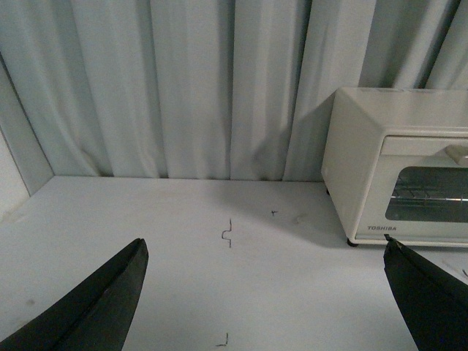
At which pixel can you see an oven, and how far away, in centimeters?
(x=398, y=169), 36 centimeters
